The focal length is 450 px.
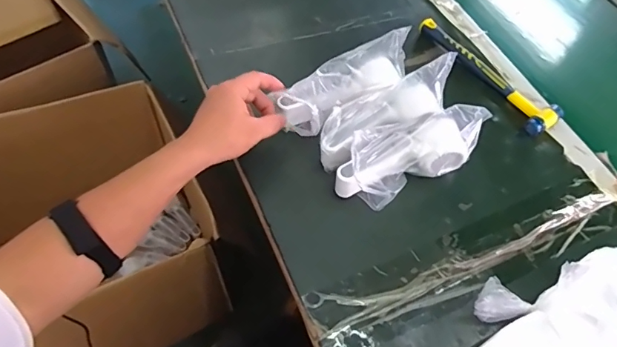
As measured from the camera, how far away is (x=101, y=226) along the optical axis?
0.43 m

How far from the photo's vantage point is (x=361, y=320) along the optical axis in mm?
449

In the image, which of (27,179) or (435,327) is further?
(27,179)

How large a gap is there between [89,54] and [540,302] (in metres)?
1.07

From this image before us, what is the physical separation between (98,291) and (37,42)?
2.701 feet

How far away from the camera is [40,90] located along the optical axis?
105.2cm

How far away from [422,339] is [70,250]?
342 millimetres

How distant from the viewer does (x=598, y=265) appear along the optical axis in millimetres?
431

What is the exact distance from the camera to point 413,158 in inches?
20.14

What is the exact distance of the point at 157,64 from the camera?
4.792 ft

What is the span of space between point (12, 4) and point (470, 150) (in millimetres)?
1266

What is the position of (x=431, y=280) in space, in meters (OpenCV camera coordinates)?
(0.133, 0.115, 0.477)

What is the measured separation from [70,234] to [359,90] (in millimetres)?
347

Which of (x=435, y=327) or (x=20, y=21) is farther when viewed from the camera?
(x=20, y=21)

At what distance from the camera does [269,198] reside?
57.4cm

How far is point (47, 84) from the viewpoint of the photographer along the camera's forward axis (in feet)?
3.46

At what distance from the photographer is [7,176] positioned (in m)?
1.00

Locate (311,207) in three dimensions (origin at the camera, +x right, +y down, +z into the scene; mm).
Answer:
(4, 41, 551)

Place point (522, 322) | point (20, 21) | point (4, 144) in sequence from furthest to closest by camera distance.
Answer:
point (20, 21), point (4, 144), point (522, 322)

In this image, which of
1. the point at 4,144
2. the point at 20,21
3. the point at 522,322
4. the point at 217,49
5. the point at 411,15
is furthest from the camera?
the point at 20,21

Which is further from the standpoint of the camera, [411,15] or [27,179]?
[27,179]

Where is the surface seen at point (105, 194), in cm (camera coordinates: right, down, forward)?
(-19.5, 2.1, 44.4)

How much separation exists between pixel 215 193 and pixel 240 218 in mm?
91
